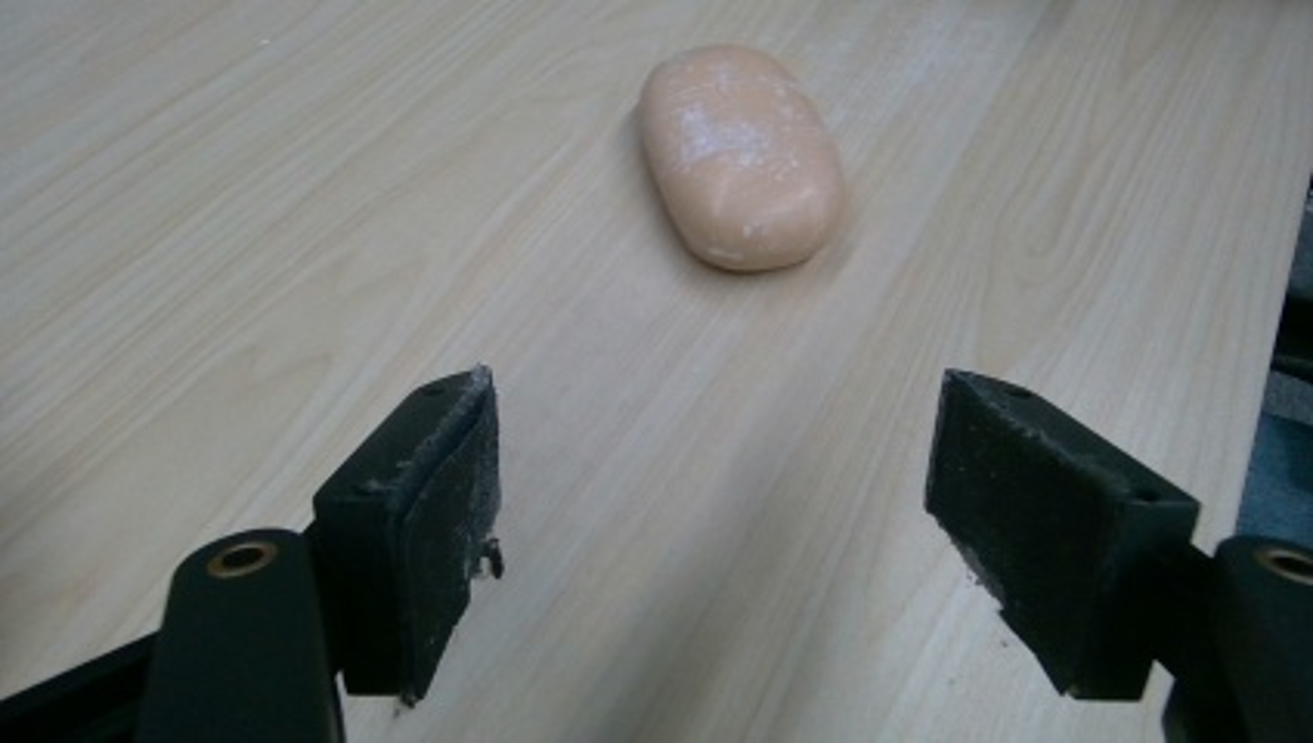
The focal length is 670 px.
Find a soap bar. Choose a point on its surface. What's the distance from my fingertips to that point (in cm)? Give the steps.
Where the fingertips would meet: pixel (717, 410), depth ≈ 11.2 cm
Soap bar: pixel (741, 150), depth ≈ 20.0 cm
Forward = object depth - fingertip depth = 20.0 - 11.2 = 8.8 cm
Right of the fingertips ≈ 1.6 cm
Down from the fingertips ≈ -7.2 cm
Total distance = √(forward² + right² + down²) = √(8.8² + 1.6² + (-7.2)²) = 11.5 cm
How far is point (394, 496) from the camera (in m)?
0.066
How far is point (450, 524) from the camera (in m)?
0.078
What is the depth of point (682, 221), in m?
0.203
